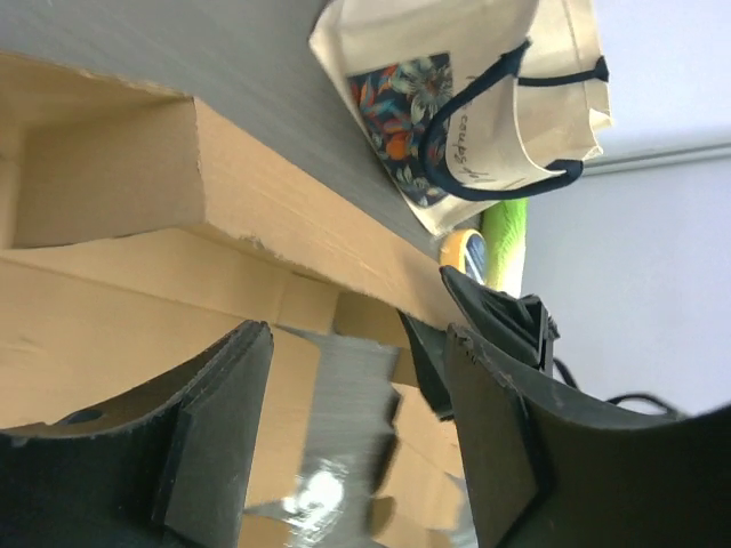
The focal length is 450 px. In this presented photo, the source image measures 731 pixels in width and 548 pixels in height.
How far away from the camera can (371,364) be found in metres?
0.591

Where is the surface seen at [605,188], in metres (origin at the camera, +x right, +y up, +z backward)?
(0.479, 0.175, -0.892)

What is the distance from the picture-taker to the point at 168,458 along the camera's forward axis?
7.3 centimetres

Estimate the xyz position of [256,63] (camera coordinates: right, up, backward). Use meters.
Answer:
(-0.111, 0.215, -0.449)

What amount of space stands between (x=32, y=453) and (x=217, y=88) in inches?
16.83

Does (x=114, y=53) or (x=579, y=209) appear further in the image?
(x=579, y=209)

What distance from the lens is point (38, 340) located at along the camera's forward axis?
0.960 ft

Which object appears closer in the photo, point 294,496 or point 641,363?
point 294,496

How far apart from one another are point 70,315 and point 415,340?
23.7 centimetres

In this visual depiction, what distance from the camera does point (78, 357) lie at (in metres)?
0.312

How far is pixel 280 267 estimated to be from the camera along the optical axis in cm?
46.3

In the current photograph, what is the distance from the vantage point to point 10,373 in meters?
0.281

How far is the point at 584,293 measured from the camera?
0.864m

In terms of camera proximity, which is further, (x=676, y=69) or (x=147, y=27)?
(x=676, y=69)

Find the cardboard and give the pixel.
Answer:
(103,183)

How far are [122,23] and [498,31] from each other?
32.2 centimetres

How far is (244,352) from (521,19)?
403 mm

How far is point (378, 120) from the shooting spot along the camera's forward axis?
1.793 ft
